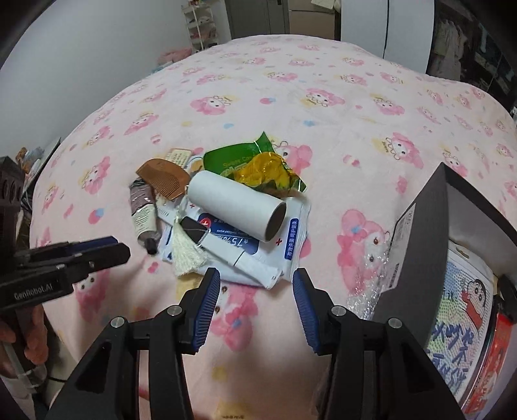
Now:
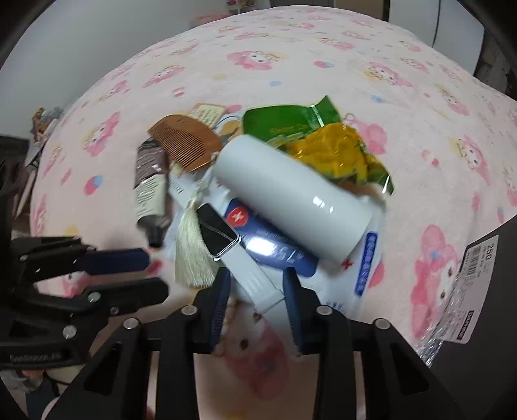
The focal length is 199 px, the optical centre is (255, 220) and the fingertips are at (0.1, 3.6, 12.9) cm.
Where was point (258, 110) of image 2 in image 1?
[214, 151]
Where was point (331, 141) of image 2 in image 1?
[258, 165]
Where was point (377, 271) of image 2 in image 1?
[305, 244]
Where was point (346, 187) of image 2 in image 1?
[272, 193]
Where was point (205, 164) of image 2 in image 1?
[181, 194]
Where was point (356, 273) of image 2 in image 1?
[284, 245]
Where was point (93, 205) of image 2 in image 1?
[100, 231]
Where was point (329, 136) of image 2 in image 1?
[257, 162]
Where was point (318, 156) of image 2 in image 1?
[251, 176]
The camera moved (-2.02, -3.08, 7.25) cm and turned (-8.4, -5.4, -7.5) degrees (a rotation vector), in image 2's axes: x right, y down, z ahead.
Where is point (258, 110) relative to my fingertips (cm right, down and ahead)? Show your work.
Match in image 1: (214, 151)
Lens distortion: too large to triangulate
Depth by eye ≈ 15.5 cm
Right of the camera ≈ 0.2 cm
Down from the camera ≈ -9.6 cm
Offset = (right, down, depth) − fingertips = (0.2, -9.6, 15.5) − (0.1, 3.6, 12.9) = (0.1, -13.2, 2.6) cm
If I closed now, would that point be between the fingertips? no
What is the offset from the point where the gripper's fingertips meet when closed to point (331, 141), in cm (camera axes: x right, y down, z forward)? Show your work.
Match in image 1: (258, 165)
Lens distortion: too large to triangulate
Depth by eye ≈ 12.1 cm
Right of the camera ≈ 5.1 cm
Down from the camera ≈ -5.4 cm
Offset = (right, down, depth) − fingertips = (5.1, -5.4, 12.1) − (0.1, 3.6, 12.9) = (5.0, -9.0, -0.8) cm
If I closed now, would that point be between the fingertips? no
